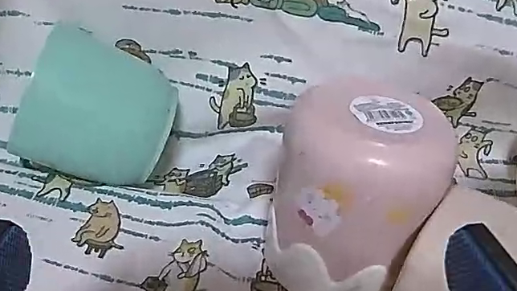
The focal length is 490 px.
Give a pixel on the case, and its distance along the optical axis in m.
I can't spot any case.

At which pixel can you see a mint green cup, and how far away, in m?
<93, 125>, 0.28m

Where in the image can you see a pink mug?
<356, 181>

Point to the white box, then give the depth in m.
I don't see a white box.

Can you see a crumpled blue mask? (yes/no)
No.

